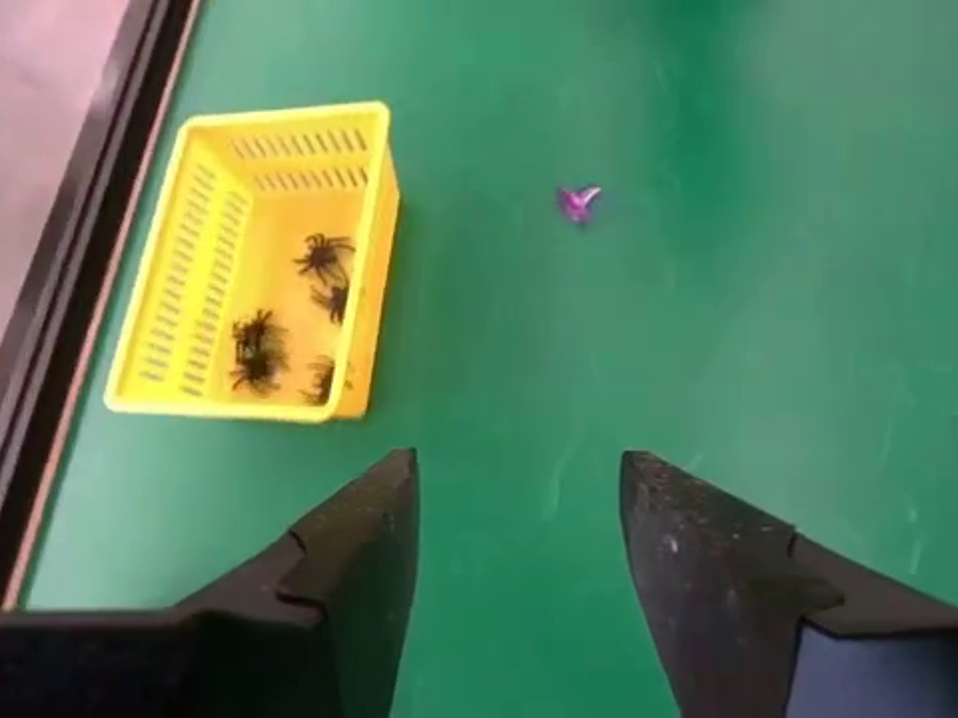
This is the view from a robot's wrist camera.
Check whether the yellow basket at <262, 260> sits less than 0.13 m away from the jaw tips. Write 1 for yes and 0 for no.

0

